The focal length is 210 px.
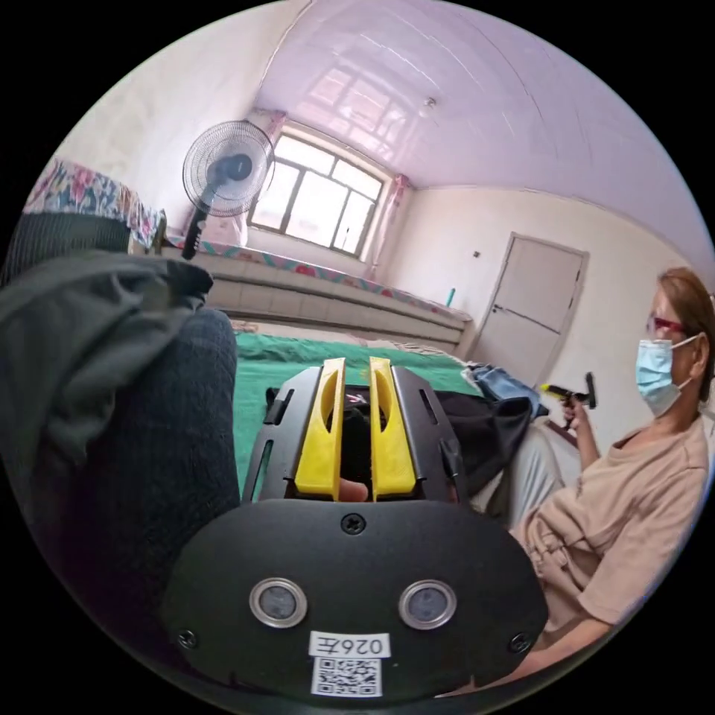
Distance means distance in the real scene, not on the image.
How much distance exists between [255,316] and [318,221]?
3.110 m

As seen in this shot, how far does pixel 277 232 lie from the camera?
130.37 inches

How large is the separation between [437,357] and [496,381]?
20.89 inches

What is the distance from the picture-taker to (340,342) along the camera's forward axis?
4.018 feet

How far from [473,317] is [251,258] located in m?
3.358

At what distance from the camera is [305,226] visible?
11.475 ft

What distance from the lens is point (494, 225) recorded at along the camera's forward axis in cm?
275.7

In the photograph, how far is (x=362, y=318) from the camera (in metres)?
2.241

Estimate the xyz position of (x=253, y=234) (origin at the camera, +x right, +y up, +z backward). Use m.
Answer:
(-1.876, 2.310, -3.029)

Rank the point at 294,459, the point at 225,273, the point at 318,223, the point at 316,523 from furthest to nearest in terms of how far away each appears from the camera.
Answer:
the point at 318,223 > the point at 225,273 > the point at 294,459 > the point at 316,523

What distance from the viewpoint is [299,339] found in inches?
43.39

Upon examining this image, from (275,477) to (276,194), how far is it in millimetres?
4529

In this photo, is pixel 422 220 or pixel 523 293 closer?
pixel 523 293

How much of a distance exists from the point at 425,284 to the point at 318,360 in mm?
3716

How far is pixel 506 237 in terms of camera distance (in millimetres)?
2638

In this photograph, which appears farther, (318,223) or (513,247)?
(318,223)

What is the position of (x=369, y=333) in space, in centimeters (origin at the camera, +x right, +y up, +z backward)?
(11.8, 35.8, -237.3)

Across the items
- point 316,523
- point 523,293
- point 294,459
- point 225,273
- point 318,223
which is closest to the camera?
point 316,523

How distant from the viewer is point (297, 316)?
1.859 m

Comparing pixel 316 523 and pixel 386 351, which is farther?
pixel 386 351

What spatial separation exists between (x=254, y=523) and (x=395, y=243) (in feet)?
17.267

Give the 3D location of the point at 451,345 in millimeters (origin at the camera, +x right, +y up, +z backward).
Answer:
(1623, 331, -3487)

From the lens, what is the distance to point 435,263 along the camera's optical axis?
3751 mm
